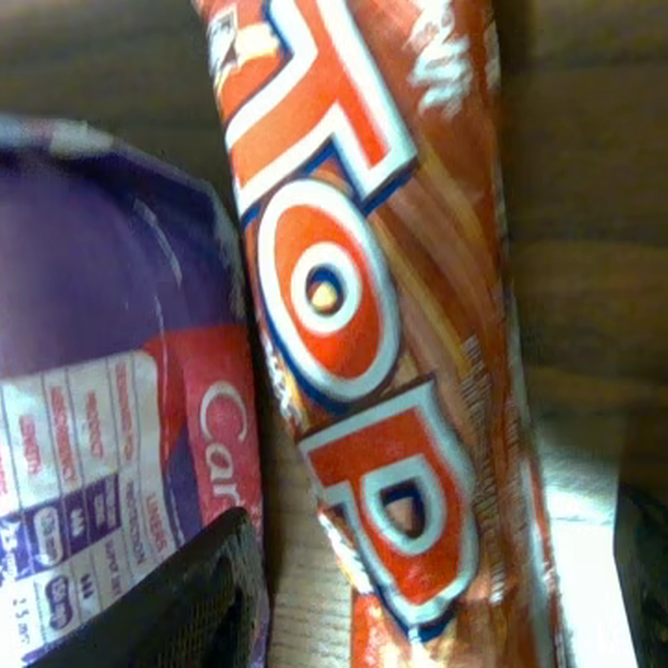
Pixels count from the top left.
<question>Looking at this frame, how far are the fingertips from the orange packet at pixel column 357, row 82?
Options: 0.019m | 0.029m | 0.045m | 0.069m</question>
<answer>0.069m</answer>
